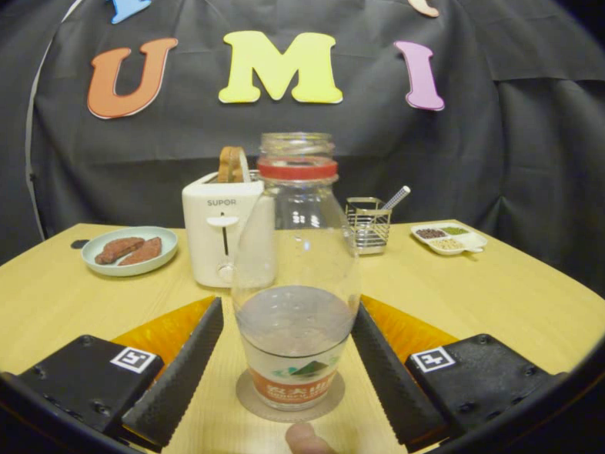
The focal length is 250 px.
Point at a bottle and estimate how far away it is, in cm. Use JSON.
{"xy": [295, 275], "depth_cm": 9.7}
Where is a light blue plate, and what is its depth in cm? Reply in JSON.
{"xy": [111, 270], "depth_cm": 33.3}
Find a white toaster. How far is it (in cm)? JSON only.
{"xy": [217, 202], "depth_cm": 30.4}
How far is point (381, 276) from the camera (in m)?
0.380
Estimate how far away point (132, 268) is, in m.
0.348
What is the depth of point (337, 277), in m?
0.101
